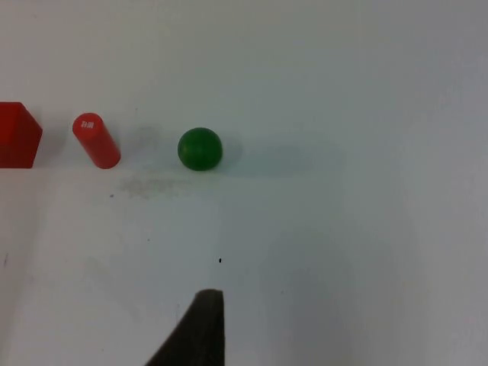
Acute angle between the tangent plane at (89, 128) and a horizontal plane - 9 degrees
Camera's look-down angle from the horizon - 61 degrees
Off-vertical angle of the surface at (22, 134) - 0 degrees
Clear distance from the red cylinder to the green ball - 2.5 inches
